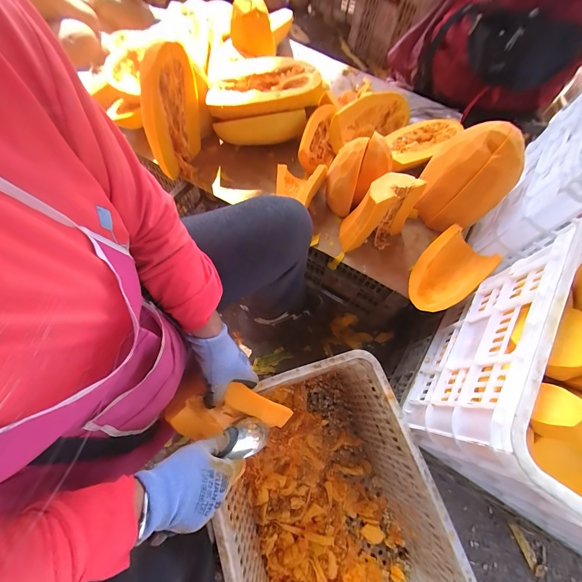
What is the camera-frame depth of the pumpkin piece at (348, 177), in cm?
64.1
